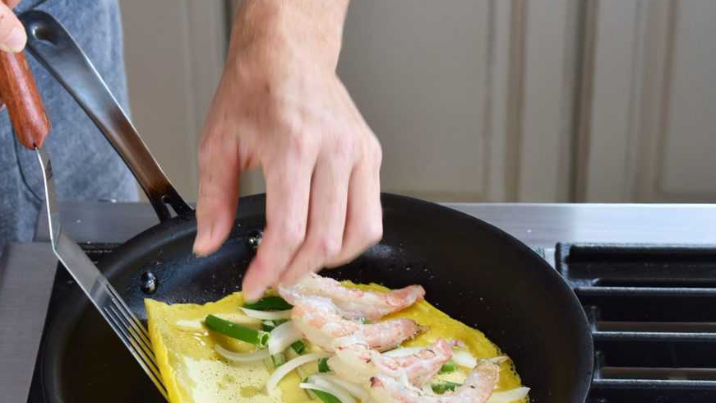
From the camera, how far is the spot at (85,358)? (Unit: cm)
88.7
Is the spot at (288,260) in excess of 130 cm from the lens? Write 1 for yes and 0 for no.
0
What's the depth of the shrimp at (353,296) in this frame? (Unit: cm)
91.8
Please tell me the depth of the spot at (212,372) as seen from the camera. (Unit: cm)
90.5
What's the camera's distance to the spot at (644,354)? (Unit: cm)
87.4
